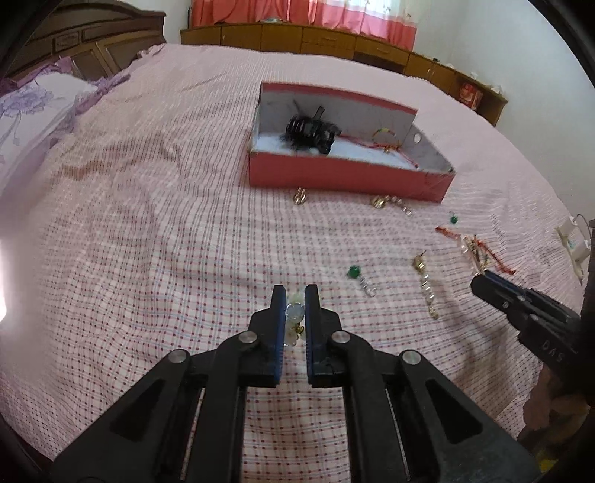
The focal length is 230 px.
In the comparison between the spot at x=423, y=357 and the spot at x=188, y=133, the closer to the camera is the spot at x=423, y=357.
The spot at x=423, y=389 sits 1.9 in from the camera.
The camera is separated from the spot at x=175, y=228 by 6.9 in.
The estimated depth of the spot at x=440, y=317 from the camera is 6.1 in.
